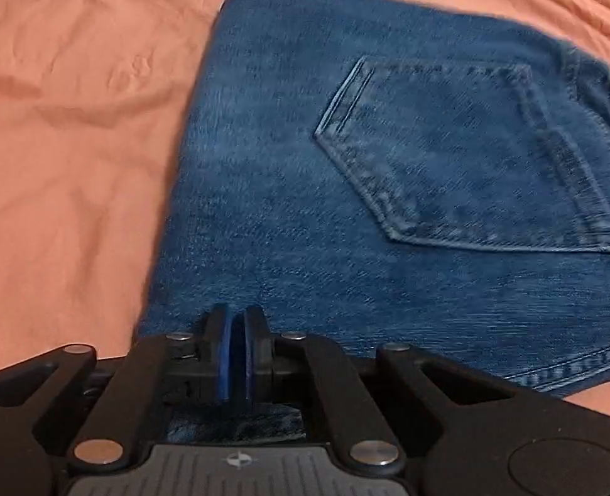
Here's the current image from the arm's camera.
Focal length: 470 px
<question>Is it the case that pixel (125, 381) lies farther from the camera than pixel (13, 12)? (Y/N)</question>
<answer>N</answer>
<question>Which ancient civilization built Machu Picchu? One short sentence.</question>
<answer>The Inca built Machu Picchu.</answer>
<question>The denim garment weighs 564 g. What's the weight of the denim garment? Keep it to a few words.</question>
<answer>564 g</answer>
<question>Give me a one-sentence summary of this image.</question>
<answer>A black robot gripper is positioned over a folded piece of blue denim clothing lying on a wrinkled orange cloth.</answer>
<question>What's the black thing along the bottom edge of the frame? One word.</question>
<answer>Gripper</answer>
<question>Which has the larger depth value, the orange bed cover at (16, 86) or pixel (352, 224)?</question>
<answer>the orange bed cover at (16, 86)</answer>
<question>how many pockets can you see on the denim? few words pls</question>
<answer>Just one pocket</answer>
